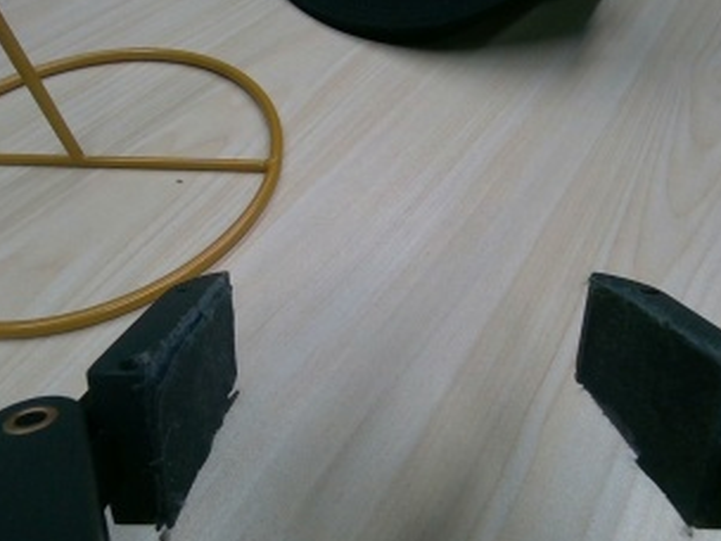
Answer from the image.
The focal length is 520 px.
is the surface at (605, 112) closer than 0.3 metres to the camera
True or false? True
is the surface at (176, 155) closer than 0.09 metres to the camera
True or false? False
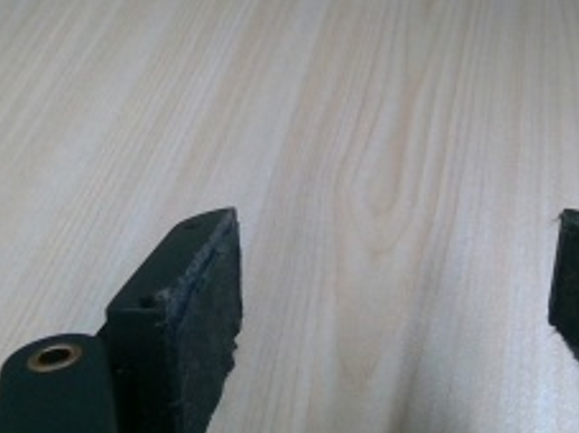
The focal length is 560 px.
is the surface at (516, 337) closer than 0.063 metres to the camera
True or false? False
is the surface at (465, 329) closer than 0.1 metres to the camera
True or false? False
